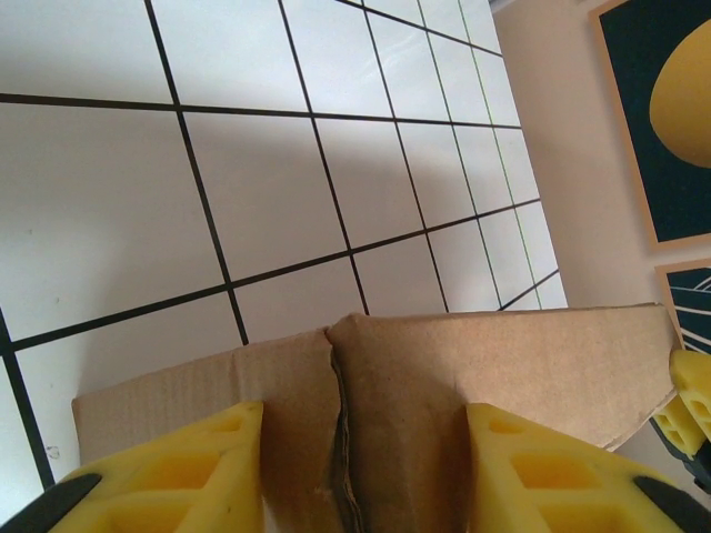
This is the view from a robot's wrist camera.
(1) How far is the bare cardboard at x=583, y=372 from the end of the gripper fingers? (Unit: millimeters)
Solution: 98 mm
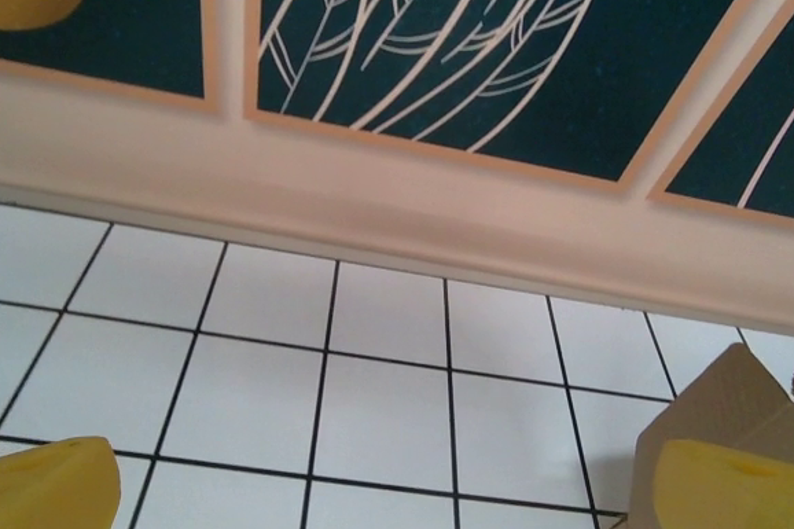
(2) How far is the cardboard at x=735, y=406 from the end of the gripper fingers? (Unit: millimeters)
Solution: 213 mm
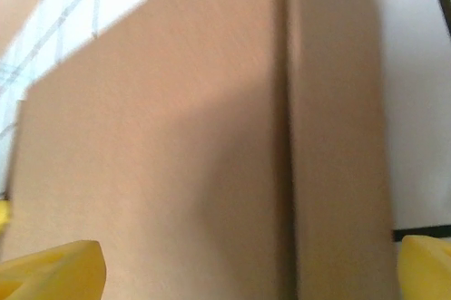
(3) How far is the cardboard at x=204, y=140 from the end of the gripper fingers? (Unit: millimeters)
Solution: 42 mm
